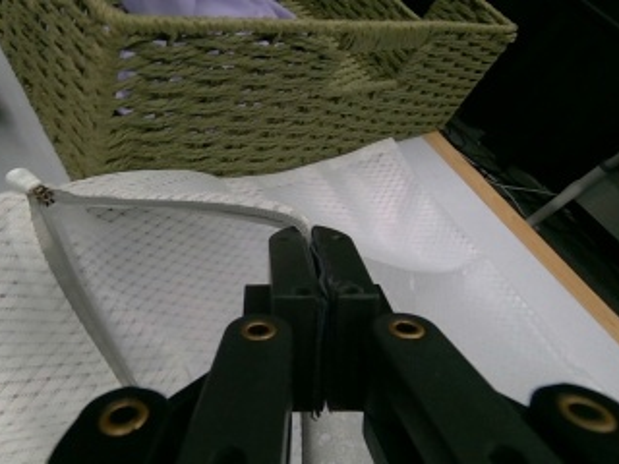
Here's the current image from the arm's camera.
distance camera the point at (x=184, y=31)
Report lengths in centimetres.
Roughly 17.1 centimetres.
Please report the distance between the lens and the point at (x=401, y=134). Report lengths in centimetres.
Roughly 40.9 centimetres.
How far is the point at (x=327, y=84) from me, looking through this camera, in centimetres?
Roughly 26.9 centimetres.
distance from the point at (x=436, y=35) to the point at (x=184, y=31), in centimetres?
Roughly 20.6 centimetres.
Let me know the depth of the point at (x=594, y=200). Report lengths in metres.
Roughly 1.563 metres.
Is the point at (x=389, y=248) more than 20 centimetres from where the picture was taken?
Yes.
